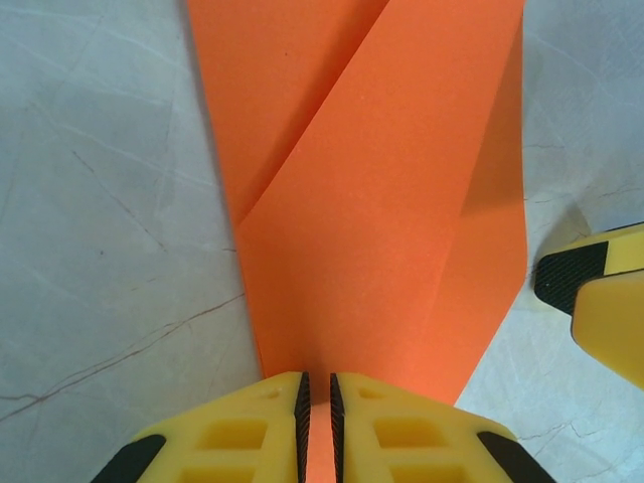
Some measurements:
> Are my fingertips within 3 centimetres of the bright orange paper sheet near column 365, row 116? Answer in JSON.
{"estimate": false}
